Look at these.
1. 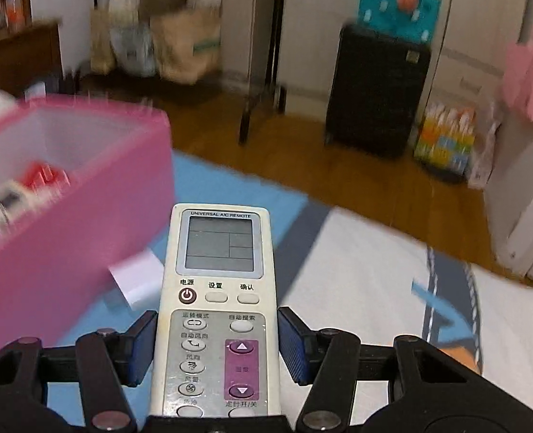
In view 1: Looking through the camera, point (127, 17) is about 1.1 m away.
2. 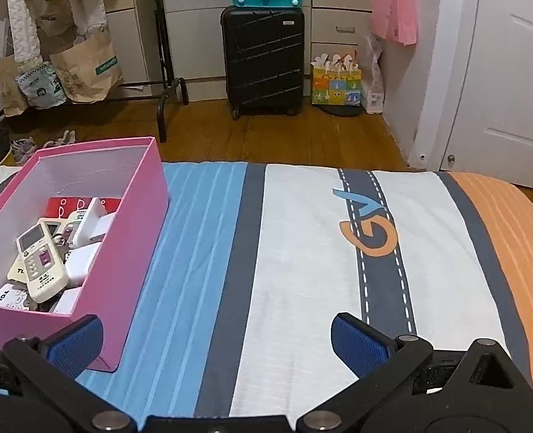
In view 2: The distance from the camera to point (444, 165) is 1.4 m.
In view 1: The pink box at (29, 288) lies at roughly 0.2 m from the camera.
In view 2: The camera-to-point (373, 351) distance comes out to 0.1 m.
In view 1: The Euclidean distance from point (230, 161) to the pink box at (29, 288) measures 1.1 m.
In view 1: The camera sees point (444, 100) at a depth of 1.4 m.
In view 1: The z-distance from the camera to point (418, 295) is 0.3 m.
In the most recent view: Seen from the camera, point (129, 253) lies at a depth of 0.4 m.
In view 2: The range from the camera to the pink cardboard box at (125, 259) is 0.3 m.
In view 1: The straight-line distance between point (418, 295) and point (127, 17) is 1.3 m.
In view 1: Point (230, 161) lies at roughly 1.3 m from the camera.
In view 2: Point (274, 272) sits 0.4 m from the camera.
